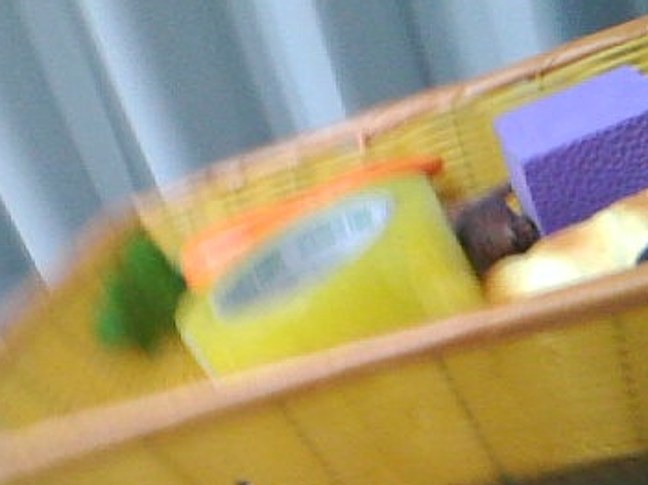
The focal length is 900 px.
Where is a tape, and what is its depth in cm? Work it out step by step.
Pixel: (370, 264)
Endpoints: (180, 326), (451, 235)
Span in the image = √((451 − 180)² + (326 − 235)²) = 286 px
Real span ≈ 10.9 cm
Depth = focal length × real span / span in the image = 900 × 10.9 / 286 = 34.3 cm
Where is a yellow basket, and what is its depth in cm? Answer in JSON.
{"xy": [74, 443], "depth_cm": 26.6}
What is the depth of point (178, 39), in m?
0.685
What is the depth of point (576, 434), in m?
0.250
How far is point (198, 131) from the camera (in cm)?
70.7
